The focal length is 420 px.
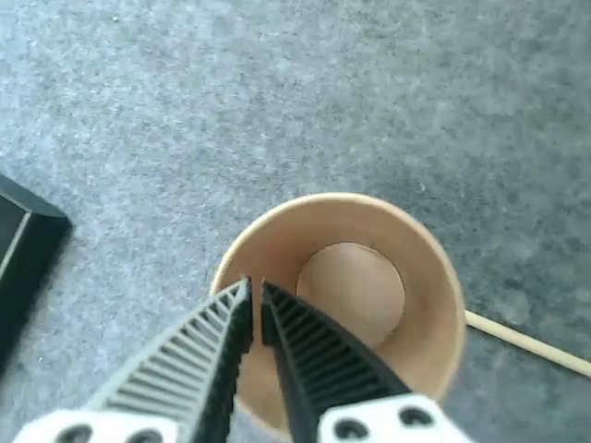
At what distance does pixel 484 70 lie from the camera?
19.3cm

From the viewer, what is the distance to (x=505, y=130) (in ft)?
0.62

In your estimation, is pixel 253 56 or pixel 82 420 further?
pixel 253 56

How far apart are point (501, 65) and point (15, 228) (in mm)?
248

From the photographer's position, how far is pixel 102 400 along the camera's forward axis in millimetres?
81

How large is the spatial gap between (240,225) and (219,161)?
0.04m

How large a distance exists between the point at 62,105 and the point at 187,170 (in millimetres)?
85

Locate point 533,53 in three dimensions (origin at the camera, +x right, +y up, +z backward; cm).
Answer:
(10.8, 7.6, -18.9)

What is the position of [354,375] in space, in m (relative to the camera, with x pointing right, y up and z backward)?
(0.013, -0.033, -0.090)

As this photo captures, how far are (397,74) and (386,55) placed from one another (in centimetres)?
1.1

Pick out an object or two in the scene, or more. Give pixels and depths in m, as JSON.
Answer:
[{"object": "stray chopstick", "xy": [526, 341], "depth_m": 0.184}]

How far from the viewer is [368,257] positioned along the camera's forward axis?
0.641ft

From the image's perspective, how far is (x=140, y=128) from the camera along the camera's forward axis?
0.22 metres

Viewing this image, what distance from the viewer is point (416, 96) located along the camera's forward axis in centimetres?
19.8

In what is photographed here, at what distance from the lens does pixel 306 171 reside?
20.7 cm

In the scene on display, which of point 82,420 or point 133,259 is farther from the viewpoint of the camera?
point 133,259

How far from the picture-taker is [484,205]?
7.51 inches
